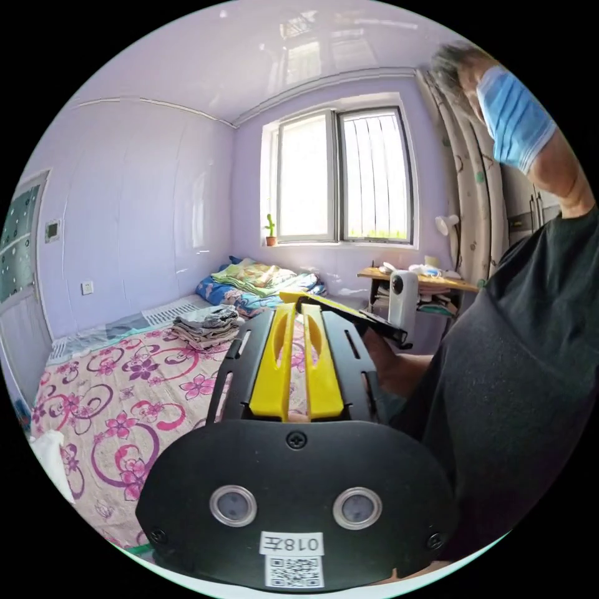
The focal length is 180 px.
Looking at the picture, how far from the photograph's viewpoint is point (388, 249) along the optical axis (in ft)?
4.804

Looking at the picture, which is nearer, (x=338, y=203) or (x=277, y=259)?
(x=338, y=203)

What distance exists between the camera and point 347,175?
1.603 metres

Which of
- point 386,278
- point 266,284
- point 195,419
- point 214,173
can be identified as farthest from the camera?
point 214,173

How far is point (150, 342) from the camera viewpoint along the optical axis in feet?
2.878

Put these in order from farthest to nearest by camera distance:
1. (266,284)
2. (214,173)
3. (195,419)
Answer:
(214,173)
(266,284)
(195,419)

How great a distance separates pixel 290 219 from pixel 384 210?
1.066 m

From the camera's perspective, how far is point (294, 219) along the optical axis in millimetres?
1903

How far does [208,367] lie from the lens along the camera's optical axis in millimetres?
753

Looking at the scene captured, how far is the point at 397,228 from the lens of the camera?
5.157 ft

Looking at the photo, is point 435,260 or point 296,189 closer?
point 435,260

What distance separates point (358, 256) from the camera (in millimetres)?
1614

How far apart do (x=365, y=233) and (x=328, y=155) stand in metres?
0.985

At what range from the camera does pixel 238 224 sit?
224.3cm

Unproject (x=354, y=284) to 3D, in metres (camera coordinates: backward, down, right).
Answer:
(-1.693, -0.197, 0.528)

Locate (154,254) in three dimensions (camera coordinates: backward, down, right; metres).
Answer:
(-1.487, -0.549, -1.623)

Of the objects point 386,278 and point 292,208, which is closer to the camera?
point 386,278

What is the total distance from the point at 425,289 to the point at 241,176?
259.2cm

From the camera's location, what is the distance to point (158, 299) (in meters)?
1.617

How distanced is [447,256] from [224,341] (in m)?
1.907

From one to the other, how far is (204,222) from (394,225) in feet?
7.473

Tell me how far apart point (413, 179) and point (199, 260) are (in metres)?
2.626

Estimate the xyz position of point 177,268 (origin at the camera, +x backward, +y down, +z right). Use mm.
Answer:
(-1768, -422, -1478)
